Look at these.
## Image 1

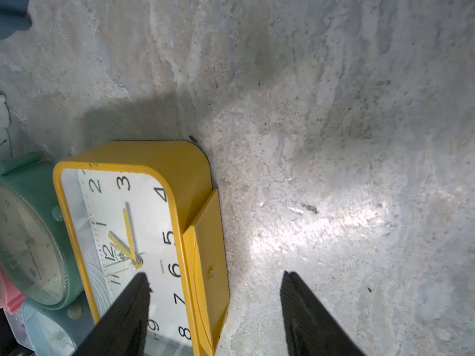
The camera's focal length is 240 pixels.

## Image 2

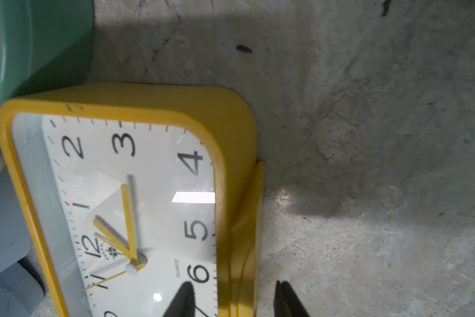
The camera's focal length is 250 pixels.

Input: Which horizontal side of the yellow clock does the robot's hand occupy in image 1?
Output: right
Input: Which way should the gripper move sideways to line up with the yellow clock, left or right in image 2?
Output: left
